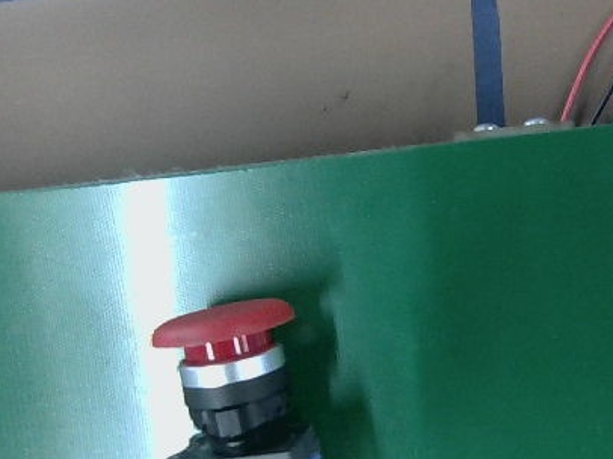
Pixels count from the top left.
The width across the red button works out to 1.5 cm.
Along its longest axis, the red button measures 3.6 cm.
